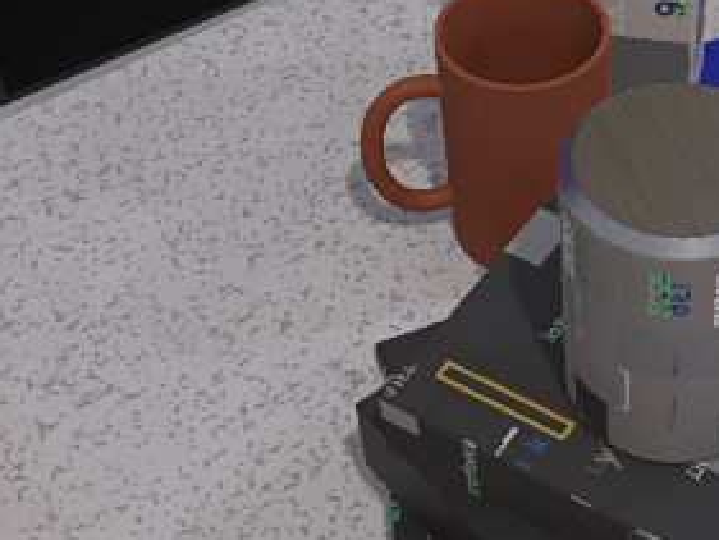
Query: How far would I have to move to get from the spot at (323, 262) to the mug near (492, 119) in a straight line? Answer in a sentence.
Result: A string stretched from the spot at (323, 262) to the mug near (492, 119) would measure 5.0 inches.
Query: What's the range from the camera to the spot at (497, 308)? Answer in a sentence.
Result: From the viewpoint of this photo, the spot at (497, 308) is 23.5 inches away.
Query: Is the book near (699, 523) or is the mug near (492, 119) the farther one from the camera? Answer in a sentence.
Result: Of the pair the book near (699, 523) and the mug near (492, 119), the one farther out is the mug.
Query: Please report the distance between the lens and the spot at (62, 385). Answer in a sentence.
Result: The camera is separated from the spot at (62, 385) by 28.5 inches.
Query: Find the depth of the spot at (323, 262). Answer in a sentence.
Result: The camera sees the spot at (323, 262) at a depth of 29.7 inches.
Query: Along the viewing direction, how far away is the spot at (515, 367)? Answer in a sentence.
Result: The range from the camera to the spot at (515, 367) is 22.7 inches.
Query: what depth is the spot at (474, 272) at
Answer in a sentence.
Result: From where the picture was taken, the spot at (474, 272) is about 29.1 inches away.
